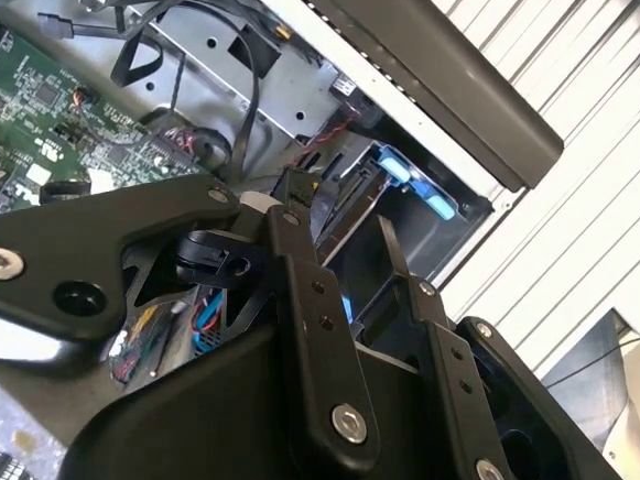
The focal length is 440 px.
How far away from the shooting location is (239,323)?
0.350 feet

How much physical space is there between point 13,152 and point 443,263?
0.301 metres

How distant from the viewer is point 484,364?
4.36 inches

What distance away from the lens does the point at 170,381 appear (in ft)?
0.215

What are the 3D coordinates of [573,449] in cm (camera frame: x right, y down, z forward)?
(5.2, 4.3, 9.0)

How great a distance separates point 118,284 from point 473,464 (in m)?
0.064

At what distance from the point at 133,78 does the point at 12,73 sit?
3.63 inches

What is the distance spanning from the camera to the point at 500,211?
0.695 ft

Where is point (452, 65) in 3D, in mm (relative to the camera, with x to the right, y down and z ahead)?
(57, -75, 185)

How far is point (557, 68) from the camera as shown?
0.363 metres

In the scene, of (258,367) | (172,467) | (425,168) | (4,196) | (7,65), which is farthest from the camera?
(4,196)

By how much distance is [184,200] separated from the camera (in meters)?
0.099

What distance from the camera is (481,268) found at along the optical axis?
0.416 meters

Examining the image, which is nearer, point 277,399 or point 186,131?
point 277,399

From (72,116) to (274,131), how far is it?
144mm

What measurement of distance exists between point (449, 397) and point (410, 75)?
0.144 m

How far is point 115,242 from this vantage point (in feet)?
0.254

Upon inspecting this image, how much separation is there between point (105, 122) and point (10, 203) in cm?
9.3

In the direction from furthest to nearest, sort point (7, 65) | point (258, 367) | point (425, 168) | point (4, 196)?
point (4, 196), point (7, 65), point (425, 168), point (258, 367)

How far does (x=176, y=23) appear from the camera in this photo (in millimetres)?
226

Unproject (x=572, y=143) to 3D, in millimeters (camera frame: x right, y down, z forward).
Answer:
(227, -87, 388)

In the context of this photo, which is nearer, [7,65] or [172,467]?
[172,467]

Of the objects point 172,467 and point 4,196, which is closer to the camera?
point 172,467
